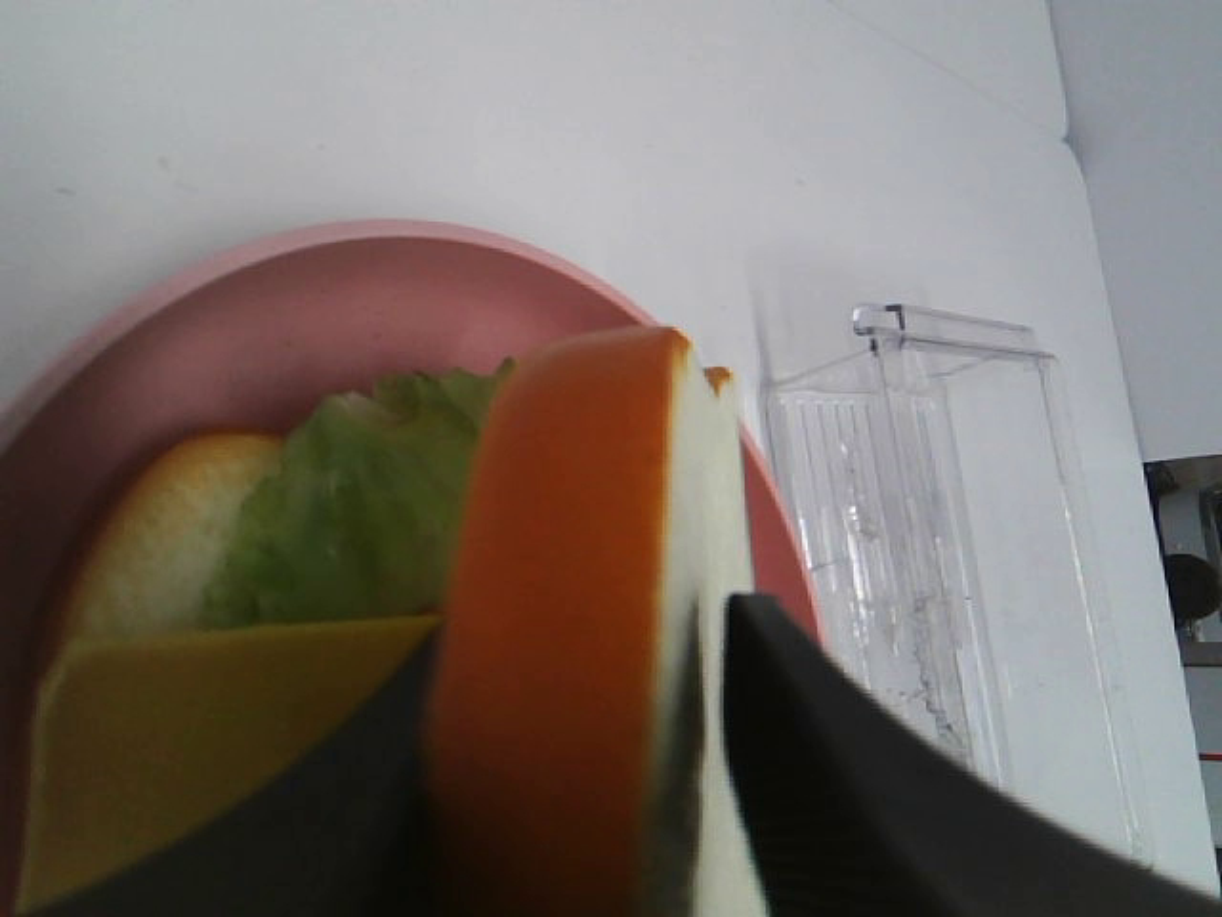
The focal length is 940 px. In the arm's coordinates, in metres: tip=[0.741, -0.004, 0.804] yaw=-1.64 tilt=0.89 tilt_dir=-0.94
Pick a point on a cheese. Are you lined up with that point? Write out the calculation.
Cheese: at (193, 747)
Spot straight below the gripper: (301, 629)
Error right in the picture ≈ -0.035 m
Error up in the picture ≈ -0.011 m
Picture right, in the arm's axes = (cos(yaw), sin(yaw)) = (cos(-1.64), sin(-1.64)) = (-0.069, -0.998)
Picture up, in the arm's axes = (-sin(yaw), cos(yaw)) = (0.998, -0.069)
Move = error right · picture right + error up · picture up = -0.035 · (-0.069, -0.998) + (-0.011) · (0.998, -0.069) = (-0.009, 0.036) m
Target = tip + move = (0.741, -0.004) + (-0.009, 0.036) = (0.732, 0.032) m
Distance to move = √((-0.009)² + 0.036²) = 0.037 m
Lined up (within 0.02 m)? 0.037 ≥ 0.02, so no
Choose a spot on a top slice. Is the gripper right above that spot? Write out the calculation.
Top slice: at (556, 633)
Spot straight below the gripper: (301, 629)
Error right in the picture ≈ -0.033 m (measured in the arm's xy plane; from this camera angle, the point appears right of the landing spot)
Error up in the picture ≈ 0.007 m
Picture right, in the arm's axes = (cos(yaw), sin(yaw)) = (cos(-1.64), sin(-1.64)) = (-0.069, -0.998)
Picture up, in the arm's axes = (-sin(yaw), cos(yaw)) = (0.998, -0.069)
Move = error right · picture right + error up · picture up = -0.033 · (-0.069, -0.998) + 0.007 · (0.998, -0.069) = (0.009, 0.032) m
Target = tip + move = (0.741, -0.004) + (0.009, 0.032) = (0.750, 0.028) m
Distance to move = √(0.009² + 0.032²) = 0.033 m
Lined up (within 0.02 m)? 0.033 ≥ 0.02, so no
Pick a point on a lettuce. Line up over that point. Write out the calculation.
Lettuce: at (365, 497)
Spot straight below the gripper: (301, 629)
Error right in the picture ≈ -0.009 m (measured in the arm's xy plane; from this camera angle, the point appears right of the landing spot)
Error up in the picture ≈ 0.022 m
Picture right, in the arm's axes = (cos(yaw), sin(yaw)) = (cos(-1.64), sin(-1.64)) = (-0.069, -0.998)
Picture up, in the arm's axes = (-sin(yaw), cos(yaw)) = (0.998, -0.069)
Move = error right · picture right + error up · picture up = -0.009 · (-0.069, -0.998) + 0.022 · (0.998, -0.069) = (0.023, 0.007) m
Target = tip + move = (0.741, -0.004) + (0.023, 0.007) = (0.764, 0.003) m
Distance to move = √(0.023² + 0.007²) = 0.024 m
Lined up before moving (within 0.02 m)? 0.024 ≥ 0.02, so no
